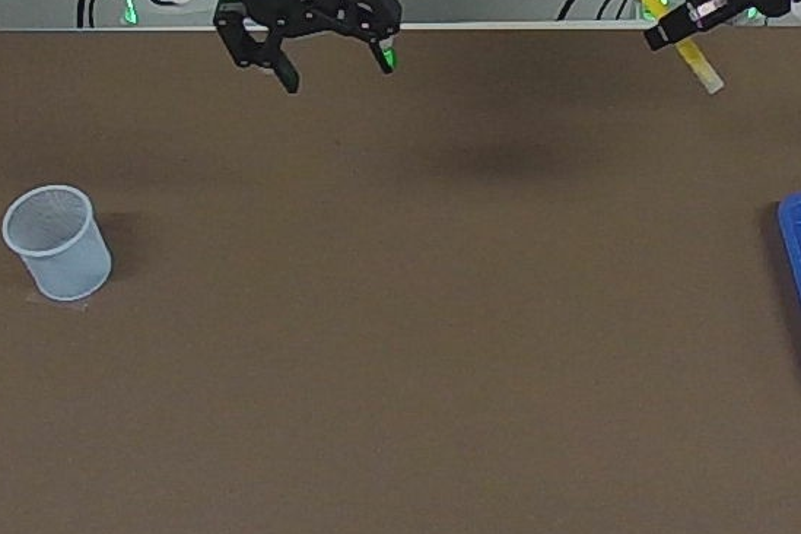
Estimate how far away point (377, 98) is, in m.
1.17
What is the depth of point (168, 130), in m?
1.13
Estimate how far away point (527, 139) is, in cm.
113.7
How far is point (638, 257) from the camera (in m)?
1.04
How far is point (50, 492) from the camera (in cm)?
87.2
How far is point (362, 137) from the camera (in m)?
1.14
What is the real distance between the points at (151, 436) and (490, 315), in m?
0.37
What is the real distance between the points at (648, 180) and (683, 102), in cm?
13.9
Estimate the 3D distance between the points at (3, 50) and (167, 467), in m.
0.65
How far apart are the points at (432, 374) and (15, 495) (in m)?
0.42
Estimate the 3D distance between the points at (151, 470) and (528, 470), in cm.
37.4
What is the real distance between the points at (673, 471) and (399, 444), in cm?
27.6
